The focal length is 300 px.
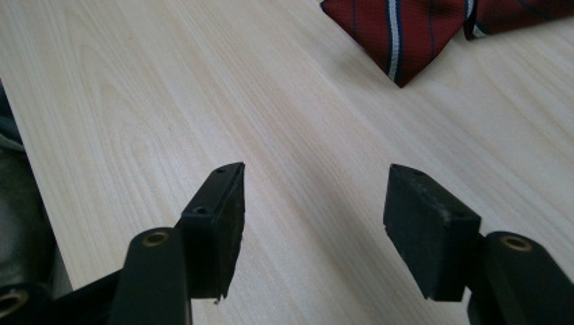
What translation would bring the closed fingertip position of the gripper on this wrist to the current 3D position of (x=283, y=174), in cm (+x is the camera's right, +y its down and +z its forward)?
(-1.0, 0.0, 4.8)

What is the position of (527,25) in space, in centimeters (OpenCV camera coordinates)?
(12.3, -7.0, 15.0)

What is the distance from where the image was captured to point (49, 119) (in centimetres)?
20.4

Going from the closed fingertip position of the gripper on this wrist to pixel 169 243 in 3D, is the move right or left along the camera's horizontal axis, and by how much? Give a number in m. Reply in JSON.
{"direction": "left", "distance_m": 0.035}

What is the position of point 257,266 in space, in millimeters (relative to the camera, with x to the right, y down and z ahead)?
(-15, 53, 150)

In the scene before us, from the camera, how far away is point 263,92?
0.576ft

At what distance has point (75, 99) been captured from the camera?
204mm

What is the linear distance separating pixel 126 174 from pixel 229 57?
96mm

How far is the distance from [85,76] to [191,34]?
3.26 inches

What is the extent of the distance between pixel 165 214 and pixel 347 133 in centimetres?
11.2

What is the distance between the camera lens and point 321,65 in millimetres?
173

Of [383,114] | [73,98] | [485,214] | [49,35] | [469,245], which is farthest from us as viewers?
[49,35]

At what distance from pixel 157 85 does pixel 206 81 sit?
0.035 metres

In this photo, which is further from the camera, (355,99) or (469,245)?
(355,99)

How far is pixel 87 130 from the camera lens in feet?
0.638

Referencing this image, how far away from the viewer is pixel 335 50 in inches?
6.82

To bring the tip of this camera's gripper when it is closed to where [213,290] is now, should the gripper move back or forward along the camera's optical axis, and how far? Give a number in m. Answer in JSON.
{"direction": "back", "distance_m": 0.038}

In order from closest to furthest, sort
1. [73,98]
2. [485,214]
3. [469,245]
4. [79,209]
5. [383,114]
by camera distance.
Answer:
[469,245]
[485,214]
[383,114]
[79,209]
[73,98]

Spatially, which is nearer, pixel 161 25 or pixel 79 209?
pixel 79 209

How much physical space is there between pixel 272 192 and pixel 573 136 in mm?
146

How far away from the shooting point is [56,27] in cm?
22.6

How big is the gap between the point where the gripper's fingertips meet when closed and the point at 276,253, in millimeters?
57

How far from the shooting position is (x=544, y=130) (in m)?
0.140

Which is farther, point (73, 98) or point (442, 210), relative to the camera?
point (73, 98)

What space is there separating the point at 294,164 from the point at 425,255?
0.093 metres

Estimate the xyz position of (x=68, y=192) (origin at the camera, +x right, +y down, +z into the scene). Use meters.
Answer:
(-0.138, 0.019, 0.185)

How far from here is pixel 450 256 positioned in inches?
2.74
